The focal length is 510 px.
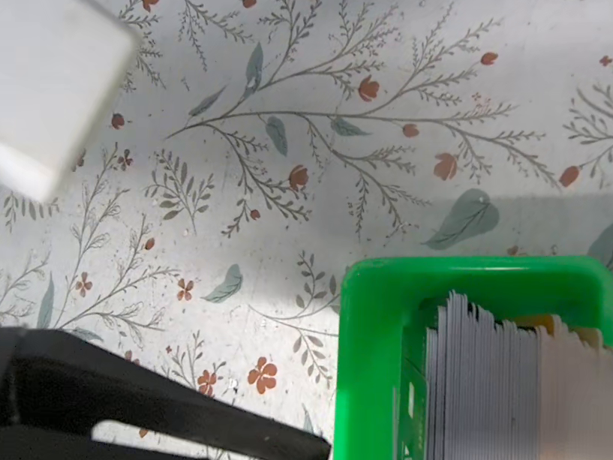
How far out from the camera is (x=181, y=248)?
29.8 cm

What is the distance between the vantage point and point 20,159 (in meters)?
0.085

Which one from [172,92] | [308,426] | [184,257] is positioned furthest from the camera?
[172,92]

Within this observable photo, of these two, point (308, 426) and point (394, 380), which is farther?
point (308, 426)

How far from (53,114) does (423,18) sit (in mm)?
193

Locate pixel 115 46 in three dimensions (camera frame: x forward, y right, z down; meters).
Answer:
(0.085, -0.028, -0.025)

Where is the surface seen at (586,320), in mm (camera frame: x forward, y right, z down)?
(143, 87, 26)

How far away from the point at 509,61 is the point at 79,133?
0.593 feet

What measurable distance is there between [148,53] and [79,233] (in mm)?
113

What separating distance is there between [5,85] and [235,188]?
0.659 ft

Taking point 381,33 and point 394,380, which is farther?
point 381,33

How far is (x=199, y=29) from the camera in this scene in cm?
31.9

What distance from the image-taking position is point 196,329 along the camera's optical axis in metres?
0.282

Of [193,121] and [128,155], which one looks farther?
[128,155]

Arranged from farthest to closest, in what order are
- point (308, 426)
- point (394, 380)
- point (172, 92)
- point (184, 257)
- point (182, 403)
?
1. point (172, 92)
2. point (184, 257)
3. point (308, 426)
4. point (394, 380)
5. point (182, 403)

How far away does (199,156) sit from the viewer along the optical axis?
30.3 cm

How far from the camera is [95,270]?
33.5 cm

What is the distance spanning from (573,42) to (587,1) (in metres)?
0.016

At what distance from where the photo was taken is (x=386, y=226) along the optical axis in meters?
0.229

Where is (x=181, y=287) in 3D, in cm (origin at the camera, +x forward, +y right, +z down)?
(29.3, -6.5, 3.1)

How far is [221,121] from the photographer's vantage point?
297mm

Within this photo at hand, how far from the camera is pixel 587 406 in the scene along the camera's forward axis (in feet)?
0.423

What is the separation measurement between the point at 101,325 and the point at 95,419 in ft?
0.690
